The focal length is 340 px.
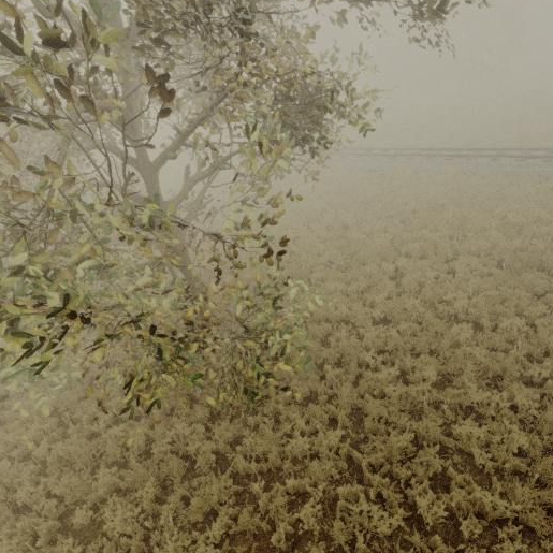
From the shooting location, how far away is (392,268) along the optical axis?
12.1 m

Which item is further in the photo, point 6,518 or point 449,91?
point 449,91

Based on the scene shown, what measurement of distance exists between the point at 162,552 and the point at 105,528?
4.64 ft

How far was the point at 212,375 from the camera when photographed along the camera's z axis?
589 cm

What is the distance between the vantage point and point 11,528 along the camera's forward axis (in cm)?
663

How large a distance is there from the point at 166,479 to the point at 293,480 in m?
2.76

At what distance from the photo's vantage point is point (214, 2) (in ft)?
14.6

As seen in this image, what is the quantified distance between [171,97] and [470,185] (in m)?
18.6

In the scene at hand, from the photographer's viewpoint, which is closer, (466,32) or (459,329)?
(459,329)

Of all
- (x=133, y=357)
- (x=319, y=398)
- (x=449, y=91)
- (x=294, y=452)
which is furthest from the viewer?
(x=449, y=91)

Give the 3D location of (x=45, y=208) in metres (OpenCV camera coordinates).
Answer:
(-2.96, -0.87, 4.37)

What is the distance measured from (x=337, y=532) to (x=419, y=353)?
5083 mm

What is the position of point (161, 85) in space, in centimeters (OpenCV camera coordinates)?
(-131, -218, 391)

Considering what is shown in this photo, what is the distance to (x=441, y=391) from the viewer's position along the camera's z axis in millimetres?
7947

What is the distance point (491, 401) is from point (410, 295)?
4008 mm

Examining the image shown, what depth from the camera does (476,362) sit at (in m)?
8.18

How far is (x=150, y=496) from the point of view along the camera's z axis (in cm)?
658

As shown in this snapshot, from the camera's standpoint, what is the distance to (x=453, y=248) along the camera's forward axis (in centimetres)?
1319

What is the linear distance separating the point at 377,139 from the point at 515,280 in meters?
23.4

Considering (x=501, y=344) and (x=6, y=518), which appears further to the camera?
(x=501, y=344)

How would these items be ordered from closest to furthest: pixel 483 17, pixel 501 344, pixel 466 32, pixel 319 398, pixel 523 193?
pixel 319 398
pixel 501 344
pixel 523 193
pixel 483 17
pixel 466 32

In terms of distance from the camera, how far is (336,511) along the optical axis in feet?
19.2

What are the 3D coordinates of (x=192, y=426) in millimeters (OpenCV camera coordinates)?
(-1932, 3457, 7864)
